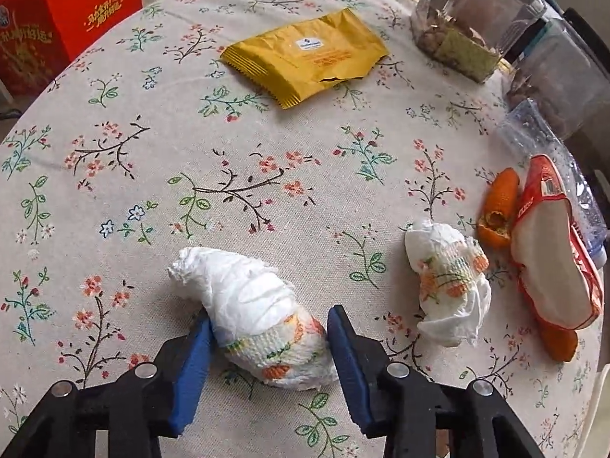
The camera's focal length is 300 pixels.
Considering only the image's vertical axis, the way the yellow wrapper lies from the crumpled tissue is up.
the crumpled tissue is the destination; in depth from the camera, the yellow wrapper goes closer
